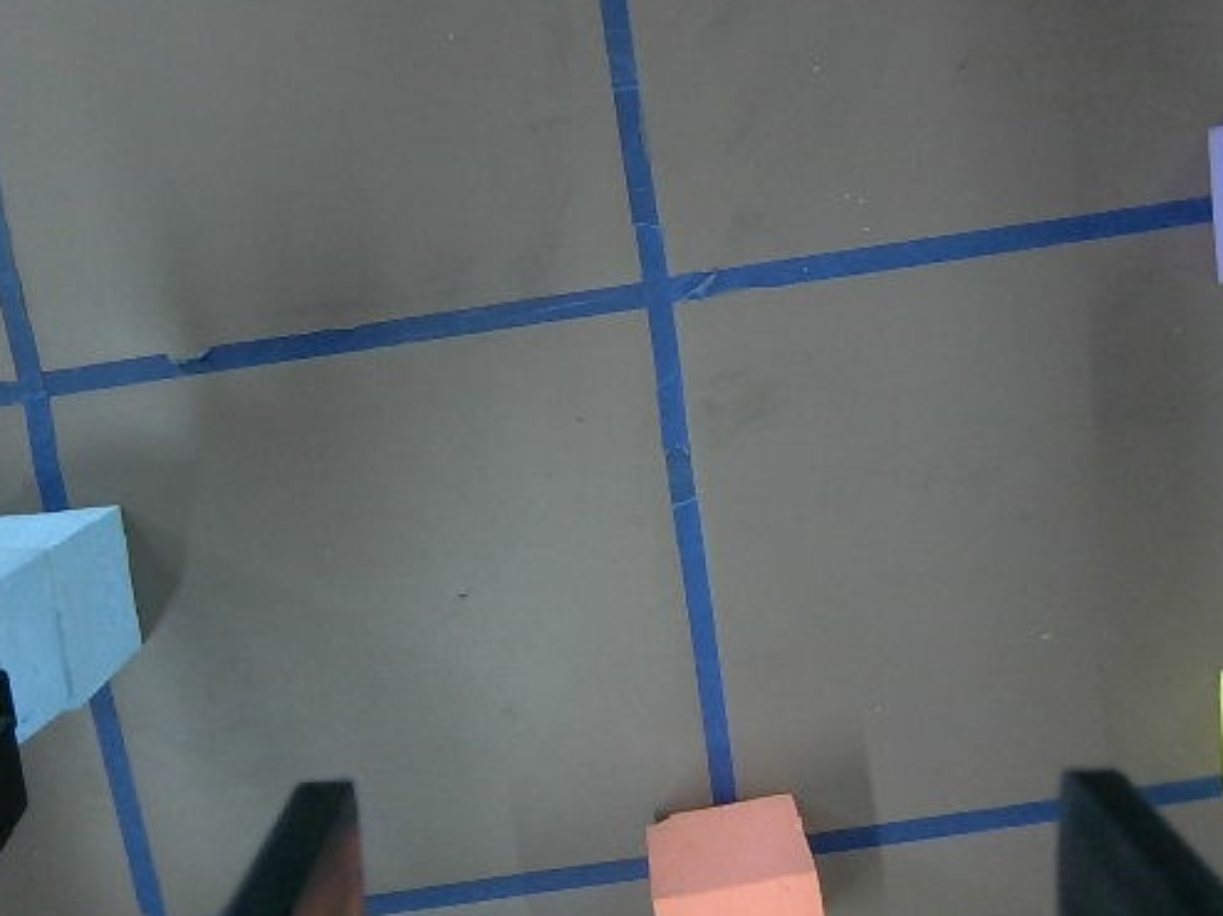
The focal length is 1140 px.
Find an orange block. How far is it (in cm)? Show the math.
Position in the image: (736, 887)
Edges: (657, 909), (819, 884)
Size in pixels = √((819 - 657)² + (909 - 884)²) = 164 px
True size ≈ 6.0 cm
Depth = focal length × true size / size in pixels = 1140 × 6.0 / 164 = 41.7 cm
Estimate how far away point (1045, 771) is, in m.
0.476
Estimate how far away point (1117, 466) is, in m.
0.454
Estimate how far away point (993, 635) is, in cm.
46.6
